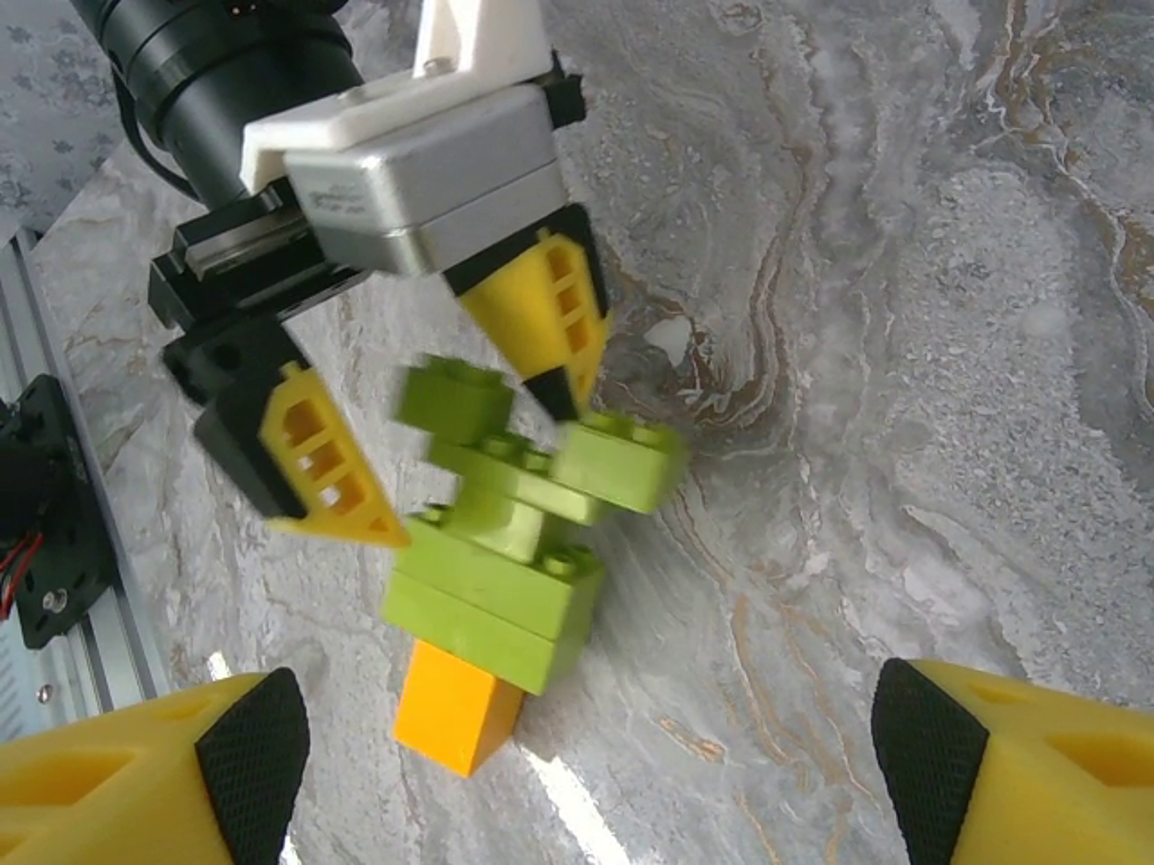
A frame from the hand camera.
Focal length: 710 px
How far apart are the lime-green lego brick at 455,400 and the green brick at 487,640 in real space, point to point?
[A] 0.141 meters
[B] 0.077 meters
B
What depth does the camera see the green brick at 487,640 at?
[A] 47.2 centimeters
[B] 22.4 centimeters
B
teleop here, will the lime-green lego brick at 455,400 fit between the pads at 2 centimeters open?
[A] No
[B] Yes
A
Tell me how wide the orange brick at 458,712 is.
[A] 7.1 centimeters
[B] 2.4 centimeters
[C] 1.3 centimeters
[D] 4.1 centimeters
D
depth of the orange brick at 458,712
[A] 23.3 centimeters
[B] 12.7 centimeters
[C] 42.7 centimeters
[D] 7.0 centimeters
A
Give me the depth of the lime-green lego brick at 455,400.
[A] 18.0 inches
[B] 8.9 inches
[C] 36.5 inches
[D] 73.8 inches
B
